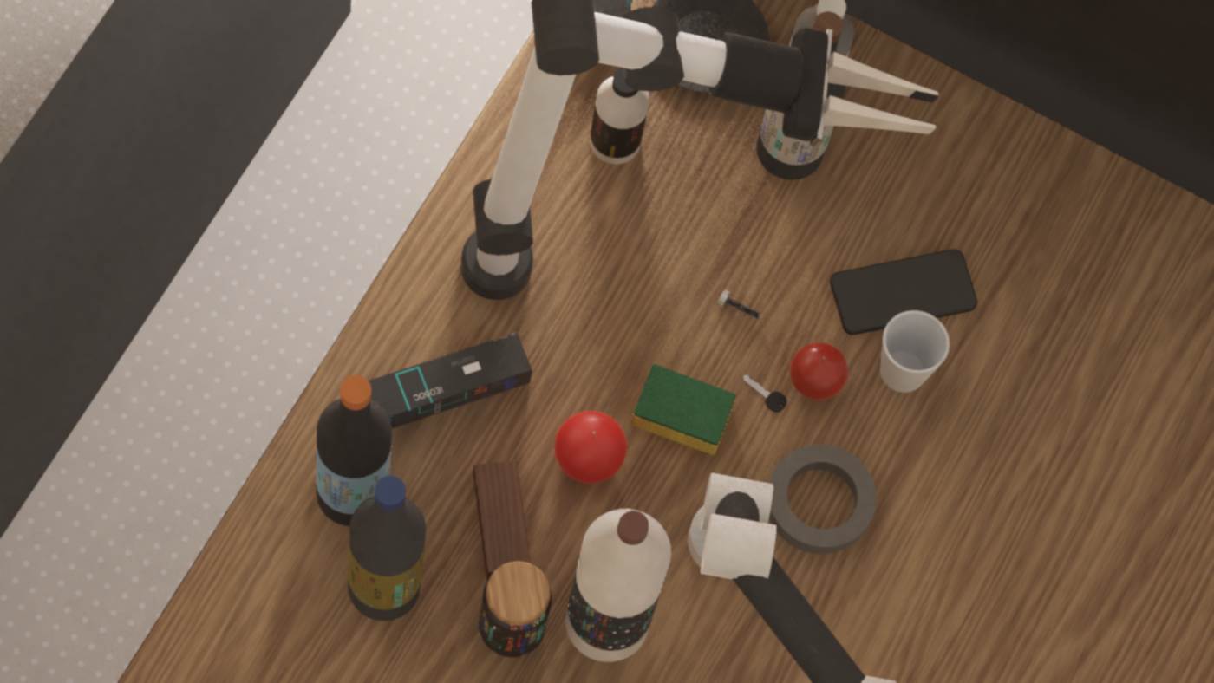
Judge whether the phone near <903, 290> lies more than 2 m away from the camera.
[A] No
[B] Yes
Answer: B
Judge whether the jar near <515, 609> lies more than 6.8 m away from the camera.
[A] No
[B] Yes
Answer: A
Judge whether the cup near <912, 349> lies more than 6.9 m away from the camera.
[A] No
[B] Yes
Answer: A
